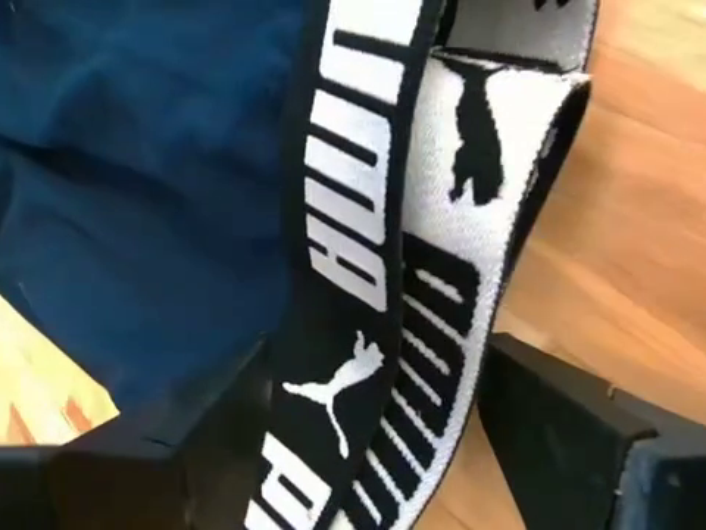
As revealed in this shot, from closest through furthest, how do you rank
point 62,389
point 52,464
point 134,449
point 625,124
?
1. point 52,464
2. point 134,449
3. point 625,124
4. point 62,389

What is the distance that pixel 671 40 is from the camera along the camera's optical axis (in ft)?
0.262

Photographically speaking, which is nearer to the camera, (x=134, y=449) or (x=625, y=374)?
(x=134, y=449)

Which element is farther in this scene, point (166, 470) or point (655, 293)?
point (655, 293)

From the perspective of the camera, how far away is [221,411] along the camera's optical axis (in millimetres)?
69

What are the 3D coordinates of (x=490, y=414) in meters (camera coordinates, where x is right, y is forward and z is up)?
(0.027, 0.096, -0.030)

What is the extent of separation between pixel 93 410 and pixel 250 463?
151mm

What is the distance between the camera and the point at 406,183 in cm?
8.5

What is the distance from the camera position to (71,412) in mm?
212

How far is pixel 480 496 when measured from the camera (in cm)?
10.8

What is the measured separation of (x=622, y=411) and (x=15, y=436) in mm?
297

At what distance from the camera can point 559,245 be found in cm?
9.3

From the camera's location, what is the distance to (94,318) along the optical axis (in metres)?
0.190

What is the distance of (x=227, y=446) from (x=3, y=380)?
0.837 ft

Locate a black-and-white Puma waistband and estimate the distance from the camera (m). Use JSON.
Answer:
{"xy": [400, 295], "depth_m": 0.093}

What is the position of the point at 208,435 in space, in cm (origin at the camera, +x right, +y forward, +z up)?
(-2.0, 6.3, -2.3)

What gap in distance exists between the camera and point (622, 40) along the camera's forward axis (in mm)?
83

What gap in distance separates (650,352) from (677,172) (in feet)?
0.103
